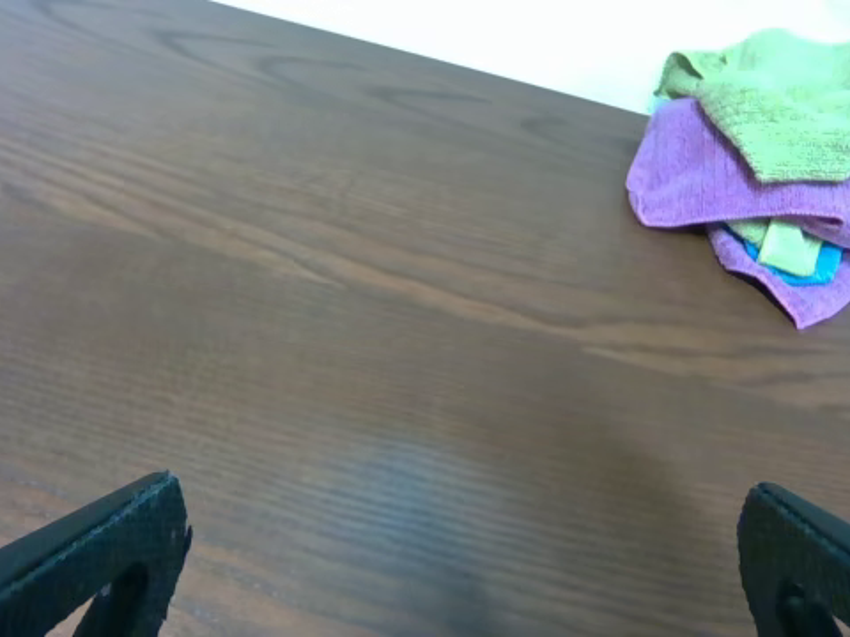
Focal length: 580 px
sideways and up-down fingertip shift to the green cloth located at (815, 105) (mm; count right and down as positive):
(+234, -42)
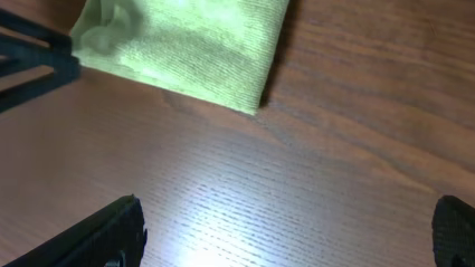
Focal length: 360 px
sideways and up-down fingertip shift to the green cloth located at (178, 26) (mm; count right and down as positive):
(-78, -5)
